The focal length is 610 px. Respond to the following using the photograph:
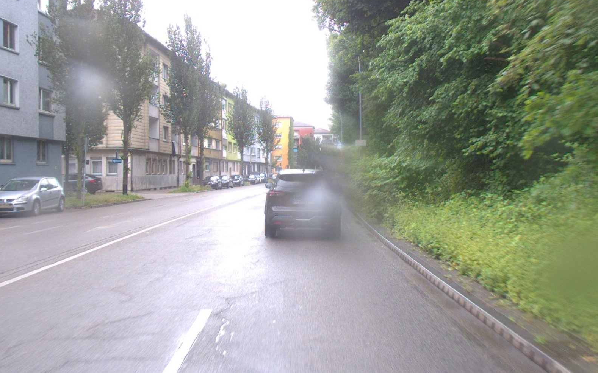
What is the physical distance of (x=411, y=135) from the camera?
1796cm

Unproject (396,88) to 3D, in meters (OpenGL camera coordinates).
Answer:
(2.42, 2.32, -15.07)

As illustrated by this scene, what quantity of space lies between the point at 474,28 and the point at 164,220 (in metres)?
11.0

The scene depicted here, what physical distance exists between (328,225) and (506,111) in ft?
14.8

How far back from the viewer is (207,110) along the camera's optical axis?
5968 centimetres

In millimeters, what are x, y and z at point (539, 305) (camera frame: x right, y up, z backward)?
(2452, -1152, -6228)

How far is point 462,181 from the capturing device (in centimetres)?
1883

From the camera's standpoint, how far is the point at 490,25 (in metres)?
15.2

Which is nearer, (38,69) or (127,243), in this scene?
(127,243)

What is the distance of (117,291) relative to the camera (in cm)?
792

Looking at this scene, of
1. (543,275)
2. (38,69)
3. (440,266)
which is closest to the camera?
(543,275)

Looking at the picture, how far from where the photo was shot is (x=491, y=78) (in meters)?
13.7

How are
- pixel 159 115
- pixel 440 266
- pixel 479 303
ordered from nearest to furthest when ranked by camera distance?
1. pixel 479 303
2. pixel 440 266
3. pixel 159 115

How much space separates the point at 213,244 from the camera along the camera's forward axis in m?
13.3

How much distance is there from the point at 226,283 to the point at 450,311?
317 centimetres

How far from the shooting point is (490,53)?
15.0 m

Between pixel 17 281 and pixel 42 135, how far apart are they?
28.0m

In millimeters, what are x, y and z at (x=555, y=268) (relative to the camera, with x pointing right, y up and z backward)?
(2579, -786, -6130)

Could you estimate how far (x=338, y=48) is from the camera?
137 feet

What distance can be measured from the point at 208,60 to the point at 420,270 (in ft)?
175

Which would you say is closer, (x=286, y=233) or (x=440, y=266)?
(x=440, y=266)

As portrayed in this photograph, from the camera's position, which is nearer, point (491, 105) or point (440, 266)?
point (440, 266)

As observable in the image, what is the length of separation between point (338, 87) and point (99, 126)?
1744 cm
